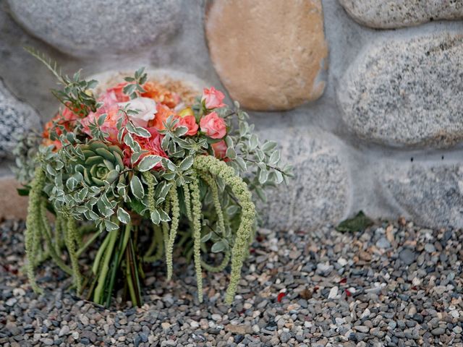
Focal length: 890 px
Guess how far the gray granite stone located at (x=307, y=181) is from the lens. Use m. About 1.586 m
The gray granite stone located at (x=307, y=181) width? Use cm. About 18.0 cm
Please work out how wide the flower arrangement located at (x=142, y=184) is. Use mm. About 422 mm
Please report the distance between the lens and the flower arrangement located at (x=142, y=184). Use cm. About 138.1 cm
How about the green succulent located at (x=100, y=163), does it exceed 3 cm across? Yes
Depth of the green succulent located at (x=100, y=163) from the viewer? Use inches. About 54.3 in
